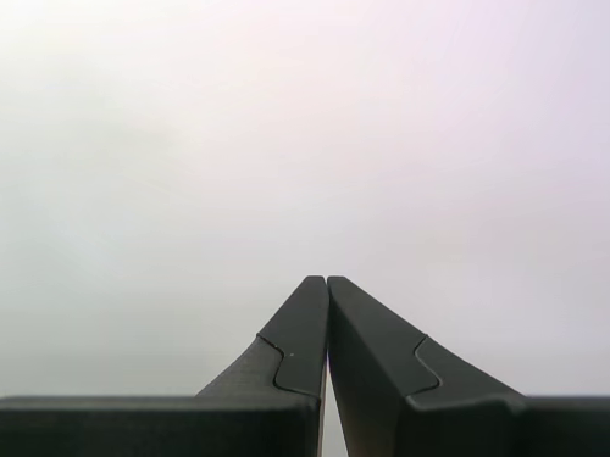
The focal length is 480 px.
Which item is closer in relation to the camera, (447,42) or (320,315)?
(320,315)

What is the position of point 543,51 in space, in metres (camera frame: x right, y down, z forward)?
(0.418, -0.311, 0.842)

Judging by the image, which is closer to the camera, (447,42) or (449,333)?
(447,42)

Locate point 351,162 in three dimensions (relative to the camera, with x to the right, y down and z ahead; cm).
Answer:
(8.5, -12.1, 88.3)

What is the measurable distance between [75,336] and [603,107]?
1.100 metres

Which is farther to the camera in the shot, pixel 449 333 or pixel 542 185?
pixel 449 333

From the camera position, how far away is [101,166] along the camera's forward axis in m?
0.865

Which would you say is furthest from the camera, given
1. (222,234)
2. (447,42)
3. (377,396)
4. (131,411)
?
(222,234)

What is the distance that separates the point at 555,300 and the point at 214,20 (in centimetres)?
84.7

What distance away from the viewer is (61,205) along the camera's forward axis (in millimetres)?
884

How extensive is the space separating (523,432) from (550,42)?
3.167 feet

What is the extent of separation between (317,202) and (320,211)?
0.69 inches

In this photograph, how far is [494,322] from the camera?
99.7 cm

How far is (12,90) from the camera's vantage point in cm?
81.6

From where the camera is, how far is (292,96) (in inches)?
33.20

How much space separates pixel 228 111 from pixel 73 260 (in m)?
0.420

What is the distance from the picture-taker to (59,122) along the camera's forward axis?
2.746 ft

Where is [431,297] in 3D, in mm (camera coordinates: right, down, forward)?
(251, 138, 976)

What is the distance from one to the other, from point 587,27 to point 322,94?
474mm

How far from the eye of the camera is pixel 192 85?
829 mm

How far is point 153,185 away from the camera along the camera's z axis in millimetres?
881

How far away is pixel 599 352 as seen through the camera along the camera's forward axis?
40.40 inches

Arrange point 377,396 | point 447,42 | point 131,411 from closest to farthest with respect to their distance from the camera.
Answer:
point 131,411, point 377,396, point 447,42
